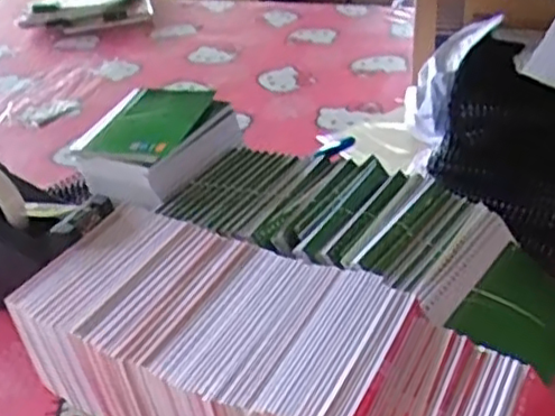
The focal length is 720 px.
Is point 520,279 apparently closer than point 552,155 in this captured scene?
Yes

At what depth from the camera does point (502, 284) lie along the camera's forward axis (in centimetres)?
51.9

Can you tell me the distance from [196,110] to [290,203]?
13.6cm

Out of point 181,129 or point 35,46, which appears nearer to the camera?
point 181,129

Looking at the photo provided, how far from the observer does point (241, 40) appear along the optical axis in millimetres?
1120

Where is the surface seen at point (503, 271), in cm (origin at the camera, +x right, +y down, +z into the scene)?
(16.7, 4.7, 52.9)

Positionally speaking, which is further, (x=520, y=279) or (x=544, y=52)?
(x=544, y=52)

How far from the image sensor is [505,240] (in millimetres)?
549

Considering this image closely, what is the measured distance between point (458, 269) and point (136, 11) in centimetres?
91.3

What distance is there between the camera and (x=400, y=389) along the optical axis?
405 mm

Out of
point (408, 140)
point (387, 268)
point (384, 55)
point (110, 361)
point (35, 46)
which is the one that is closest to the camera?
point (110, 361)

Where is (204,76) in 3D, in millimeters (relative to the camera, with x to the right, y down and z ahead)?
(-101, -182, 999)

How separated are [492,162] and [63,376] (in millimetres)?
406

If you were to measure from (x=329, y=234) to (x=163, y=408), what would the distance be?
0.601 feet

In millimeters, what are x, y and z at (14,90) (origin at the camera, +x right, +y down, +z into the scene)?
(-372, -166, 1019)

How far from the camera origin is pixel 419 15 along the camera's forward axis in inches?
32.23

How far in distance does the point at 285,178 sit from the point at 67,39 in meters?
0.70

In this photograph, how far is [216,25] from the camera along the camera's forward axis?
1.20m

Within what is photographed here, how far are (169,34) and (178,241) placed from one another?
726 mm

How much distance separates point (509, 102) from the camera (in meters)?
0.67

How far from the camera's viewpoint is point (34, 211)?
56.8 cm

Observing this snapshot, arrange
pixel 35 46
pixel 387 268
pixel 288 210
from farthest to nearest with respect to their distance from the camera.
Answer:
1. pixel 35 46
2. pixel 288 210
3. pixel 387 268

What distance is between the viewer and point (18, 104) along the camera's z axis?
0.98 metres
